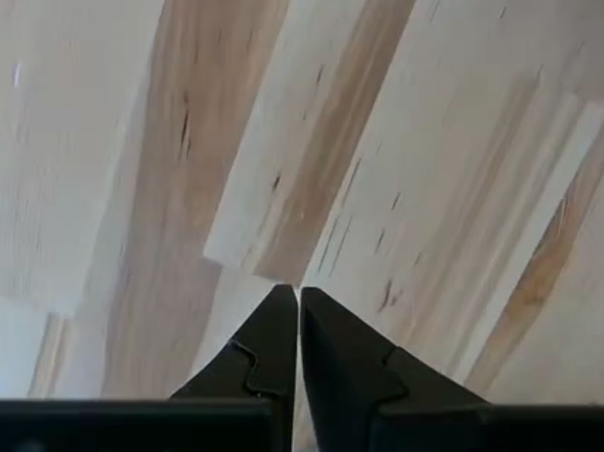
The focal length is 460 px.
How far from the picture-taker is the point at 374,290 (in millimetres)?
201

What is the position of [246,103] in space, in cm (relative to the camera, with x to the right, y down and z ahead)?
(-2.2, -4.8, 17.8)

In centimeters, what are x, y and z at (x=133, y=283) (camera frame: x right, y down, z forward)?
(-7.3, 2.5, 19.3)

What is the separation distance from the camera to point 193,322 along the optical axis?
7.83 inches

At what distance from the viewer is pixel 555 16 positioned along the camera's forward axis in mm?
178

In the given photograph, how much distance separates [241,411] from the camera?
35 millimetres

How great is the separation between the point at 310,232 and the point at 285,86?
5.9cm

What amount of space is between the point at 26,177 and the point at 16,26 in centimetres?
5.8

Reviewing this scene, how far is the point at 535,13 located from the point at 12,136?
207 millimetres

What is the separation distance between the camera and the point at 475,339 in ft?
0.688

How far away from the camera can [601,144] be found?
0.192 metres

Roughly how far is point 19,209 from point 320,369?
158mm

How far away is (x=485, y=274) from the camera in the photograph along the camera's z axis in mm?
202

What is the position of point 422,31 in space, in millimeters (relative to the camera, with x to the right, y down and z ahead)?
(45, -73, 176)

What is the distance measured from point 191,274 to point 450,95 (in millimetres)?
127

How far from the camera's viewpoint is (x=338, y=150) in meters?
0.185

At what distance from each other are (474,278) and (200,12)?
155 mm

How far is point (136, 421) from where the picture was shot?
0.109ft
